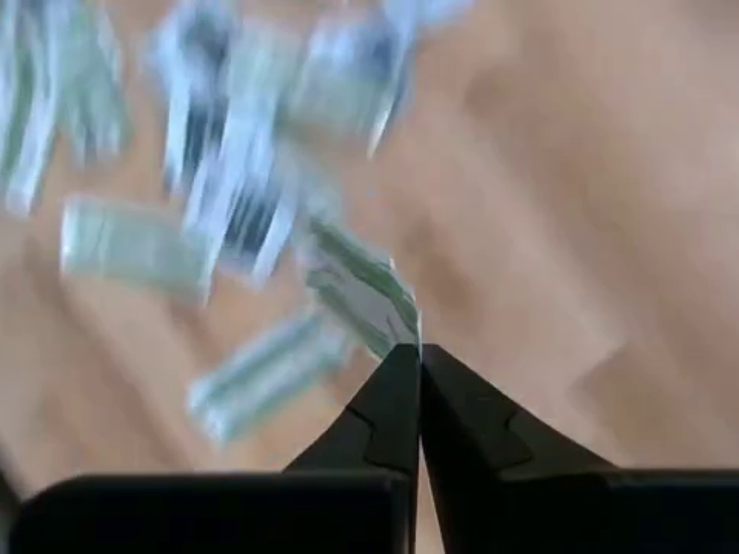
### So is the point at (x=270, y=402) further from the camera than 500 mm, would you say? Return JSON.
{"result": false}

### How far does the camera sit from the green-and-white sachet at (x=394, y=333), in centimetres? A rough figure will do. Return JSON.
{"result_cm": 25}

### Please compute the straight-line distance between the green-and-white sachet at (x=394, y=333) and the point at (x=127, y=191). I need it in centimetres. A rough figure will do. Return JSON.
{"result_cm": 16}

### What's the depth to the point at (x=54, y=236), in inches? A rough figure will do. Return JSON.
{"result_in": 11}

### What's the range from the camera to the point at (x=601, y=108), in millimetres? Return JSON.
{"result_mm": 227}

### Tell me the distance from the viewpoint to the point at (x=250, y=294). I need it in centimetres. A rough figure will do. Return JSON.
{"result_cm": 26}

